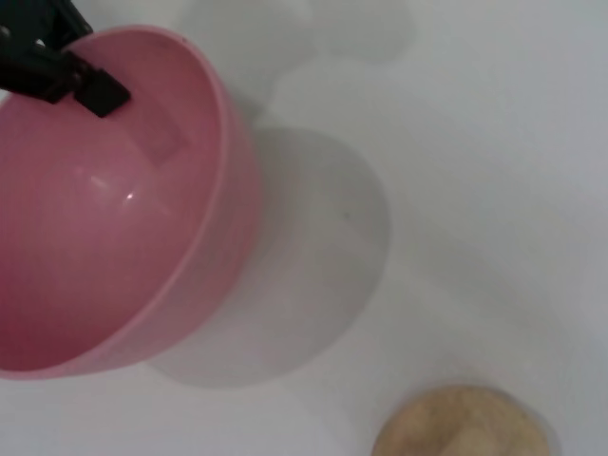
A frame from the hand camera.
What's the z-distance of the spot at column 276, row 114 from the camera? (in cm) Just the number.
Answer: 33.7
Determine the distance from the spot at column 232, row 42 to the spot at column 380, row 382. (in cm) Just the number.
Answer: 24.1
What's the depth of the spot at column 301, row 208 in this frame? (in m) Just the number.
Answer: 0.301
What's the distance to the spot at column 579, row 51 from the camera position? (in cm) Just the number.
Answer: 30.0
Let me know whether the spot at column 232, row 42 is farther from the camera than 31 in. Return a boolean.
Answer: False
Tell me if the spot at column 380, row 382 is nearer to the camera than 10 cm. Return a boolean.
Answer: False
